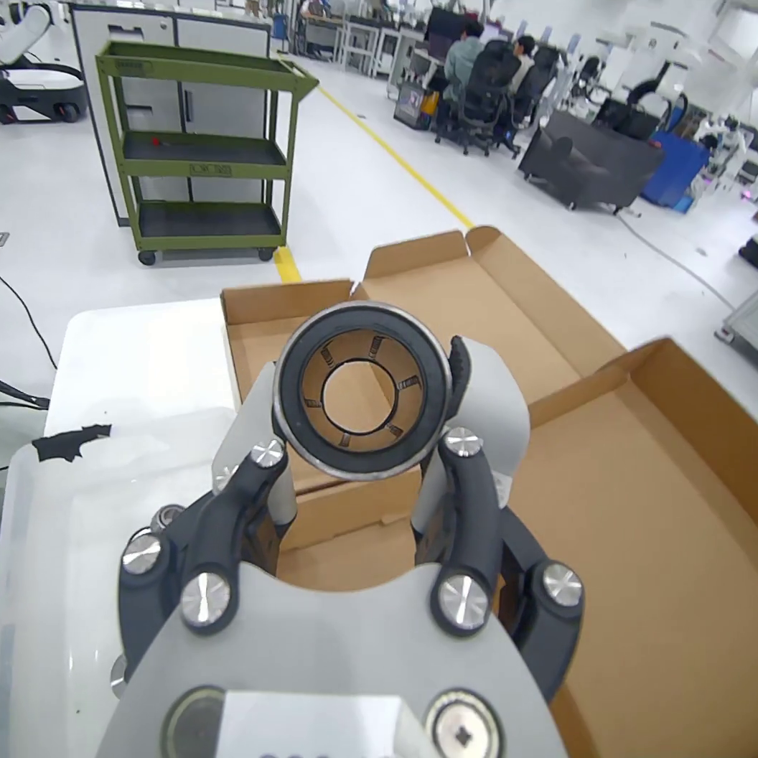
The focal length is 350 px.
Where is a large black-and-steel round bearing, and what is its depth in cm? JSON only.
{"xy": [416, 348], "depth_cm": 10.2}
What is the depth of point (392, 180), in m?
2.49
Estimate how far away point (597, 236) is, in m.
2.59
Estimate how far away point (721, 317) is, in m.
2.13
